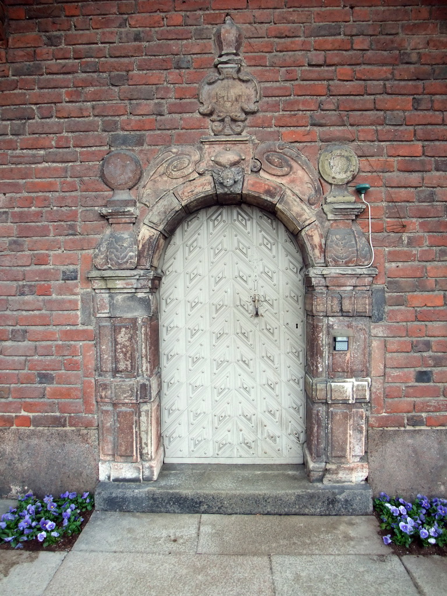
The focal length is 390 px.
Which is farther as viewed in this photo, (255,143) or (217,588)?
(255,143)

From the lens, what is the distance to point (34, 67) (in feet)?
10.4

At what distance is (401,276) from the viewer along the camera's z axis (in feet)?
10.2

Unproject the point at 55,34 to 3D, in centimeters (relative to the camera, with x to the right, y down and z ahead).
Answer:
(-134, -211, 315)

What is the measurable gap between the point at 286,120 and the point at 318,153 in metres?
0.35

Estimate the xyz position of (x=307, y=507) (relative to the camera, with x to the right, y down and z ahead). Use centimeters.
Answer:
(64, 162, 304)

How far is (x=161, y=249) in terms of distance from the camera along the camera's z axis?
10.6 ft

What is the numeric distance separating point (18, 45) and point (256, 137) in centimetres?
206

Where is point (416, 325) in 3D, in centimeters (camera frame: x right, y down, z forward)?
(152, 22, 311)

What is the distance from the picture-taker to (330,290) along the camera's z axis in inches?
121

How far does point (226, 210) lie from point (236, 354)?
48.9 inches

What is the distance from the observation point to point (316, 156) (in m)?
3.10

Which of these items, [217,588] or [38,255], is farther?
[38,255]

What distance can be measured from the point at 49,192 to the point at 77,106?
72 centimetres

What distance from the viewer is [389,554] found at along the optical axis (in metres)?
2.65

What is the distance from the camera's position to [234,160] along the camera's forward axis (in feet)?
10.1

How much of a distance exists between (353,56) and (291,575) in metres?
3.71

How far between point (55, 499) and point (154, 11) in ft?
13.0

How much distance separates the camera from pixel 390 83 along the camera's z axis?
10.1ft

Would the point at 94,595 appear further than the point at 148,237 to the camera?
No

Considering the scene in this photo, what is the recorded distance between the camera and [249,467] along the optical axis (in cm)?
342
